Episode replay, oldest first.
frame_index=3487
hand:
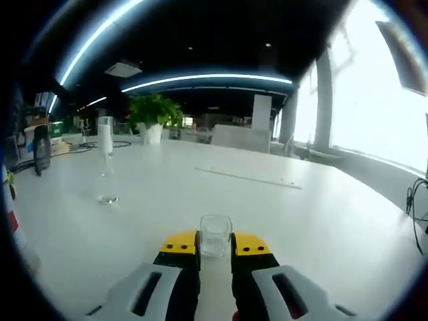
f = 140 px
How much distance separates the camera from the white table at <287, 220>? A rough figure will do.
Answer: ~18 cm
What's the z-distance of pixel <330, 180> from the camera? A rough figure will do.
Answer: ~42 cm
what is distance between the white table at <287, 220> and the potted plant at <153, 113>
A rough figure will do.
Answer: ~77 cm
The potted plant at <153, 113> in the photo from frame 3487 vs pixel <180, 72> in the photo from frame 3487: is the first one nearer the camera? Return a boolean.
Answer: true
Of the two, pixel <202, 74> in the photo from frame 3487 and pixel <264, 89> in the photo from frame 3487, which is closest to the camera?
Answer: pixel <202, 74> in the photo from frame 3487
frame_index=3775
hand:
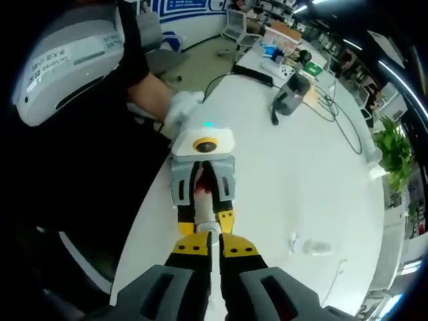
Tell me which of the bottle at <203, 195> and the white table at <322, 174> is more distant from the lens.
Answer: the white table
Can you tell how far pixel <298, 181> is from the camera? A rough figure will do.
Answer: ~31 cm
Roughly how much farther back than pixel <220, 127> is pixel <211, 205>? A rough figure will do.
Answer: ~10 cm
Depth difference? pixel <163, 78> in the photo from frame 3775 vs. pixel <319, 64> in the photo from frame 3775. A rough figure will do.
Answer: ~102 cm
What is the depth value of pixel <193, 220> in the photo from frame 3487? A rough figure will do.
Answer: ~17 cm
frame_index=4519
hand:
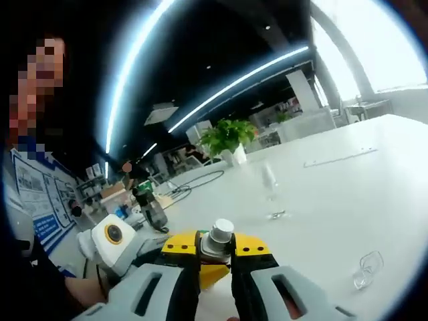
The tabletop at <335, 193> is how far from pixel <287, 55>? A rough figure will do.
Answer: ~414 cm
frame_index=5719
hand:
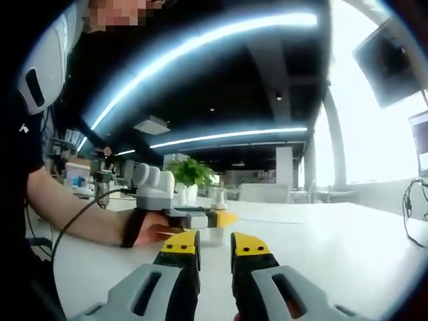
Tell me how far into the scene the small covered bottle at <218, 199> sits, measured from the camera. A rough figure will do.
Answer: ~28 cm
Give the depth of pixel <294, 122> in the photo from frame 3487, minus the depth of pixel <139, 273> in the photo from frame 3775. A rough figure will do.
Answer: 336 cm
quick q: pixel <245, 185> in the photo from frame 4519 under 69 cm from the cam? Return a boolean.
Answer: true
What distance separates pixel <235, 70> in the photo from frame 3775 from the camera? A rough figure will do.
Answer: ~42 cm
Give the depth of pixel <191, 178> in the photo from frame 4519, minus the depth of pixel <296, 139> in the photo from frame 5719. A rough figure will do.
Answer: -319 cm
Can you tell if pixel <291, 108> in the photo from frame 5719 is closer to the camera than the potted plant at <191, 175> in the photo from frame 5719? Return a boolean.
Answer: false
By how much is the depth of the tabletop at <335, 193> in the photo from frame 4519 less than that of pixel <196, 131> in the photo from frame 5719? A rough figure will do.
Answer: 405 cm
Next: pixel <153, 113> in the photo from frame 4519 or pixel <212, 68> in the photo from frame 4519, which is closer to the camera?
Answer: pixel <212, 68> in the photo from frame 4519
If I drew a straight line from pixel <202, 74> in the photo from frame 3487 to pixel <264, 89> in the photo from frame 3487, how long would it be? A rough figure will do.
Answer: ~215 cm
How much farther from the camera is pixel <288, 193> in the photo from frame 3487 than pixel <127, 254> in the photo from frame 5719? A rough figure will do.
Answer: 12 cm
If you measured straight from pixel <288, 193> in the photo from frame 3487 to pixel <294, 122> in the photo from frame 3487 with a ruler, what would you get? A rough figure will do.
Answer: ~399 cm
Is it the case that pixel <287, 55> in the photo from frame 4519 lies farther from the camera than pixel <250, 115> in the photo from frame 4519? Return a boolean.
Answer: false
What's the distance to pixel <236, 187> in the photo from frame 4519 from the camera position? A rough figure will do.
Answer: ~55 cm
